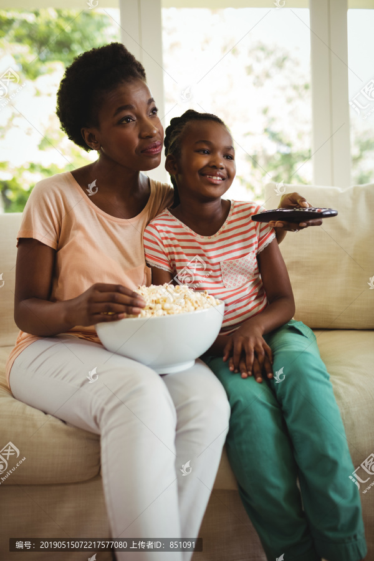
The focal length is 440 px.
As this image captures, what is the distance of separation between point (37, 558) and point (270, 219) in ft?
3.11

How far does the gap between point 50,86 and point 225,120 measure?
2.87ft

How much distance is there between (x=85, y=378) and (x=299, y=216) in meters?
0.63

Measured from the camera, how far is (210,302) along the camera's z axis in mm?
1011

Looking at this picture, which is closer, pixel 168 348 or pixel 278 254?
pixel 168 348

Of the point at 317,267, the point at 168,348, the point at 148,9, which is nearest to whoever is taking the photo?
the point at 168,348

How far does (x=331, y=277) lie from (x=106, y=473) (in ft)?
3.41

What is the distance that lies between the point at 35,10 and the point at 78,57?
117cm

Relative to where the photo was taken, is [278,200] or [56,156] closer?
[278,200]

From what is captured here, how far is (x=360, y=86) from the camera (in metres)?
2.18

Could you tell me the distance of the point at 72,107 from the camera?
4.15 feet

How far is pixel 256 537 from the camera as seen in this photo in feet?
3.38

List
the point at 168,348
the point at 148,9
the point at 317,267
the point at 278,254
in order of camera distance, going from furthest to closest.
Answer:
the point at 148,9, the point at 317,267, the point at 278,254, the point at 168,348

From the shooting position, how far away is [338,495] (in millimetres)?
857

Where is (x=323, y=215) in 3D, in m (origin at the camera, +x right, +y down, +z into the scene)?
(0.32, -0.15, 1.05)

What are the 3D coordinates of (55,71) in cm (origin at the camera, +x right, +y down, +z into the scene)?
(-65, -104, 221)

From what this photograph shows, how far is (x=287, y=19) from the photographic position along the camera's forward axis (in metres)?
2.16

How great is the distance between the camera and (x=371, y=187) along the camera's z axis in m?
1.61

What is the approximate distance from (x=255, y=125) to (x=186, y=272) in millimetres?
1310

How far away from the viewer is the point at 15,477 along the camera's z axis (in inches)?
38.0

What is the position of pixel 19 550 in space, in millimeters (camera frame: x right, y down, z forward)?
(-366, 591, 973)

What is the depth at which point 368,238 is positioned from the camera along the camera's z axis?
1524mm
